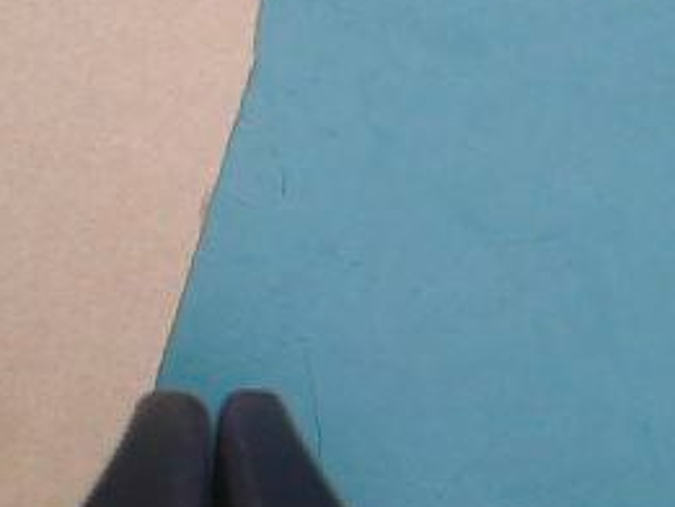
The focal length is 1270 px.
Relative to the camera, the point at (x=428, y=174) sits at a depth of 310 mm.
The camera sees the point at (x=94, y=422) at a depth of 291 mm.
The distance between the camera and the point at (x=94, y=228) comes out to 298 mm.
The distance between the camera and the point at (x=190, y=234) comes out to 301 mm.
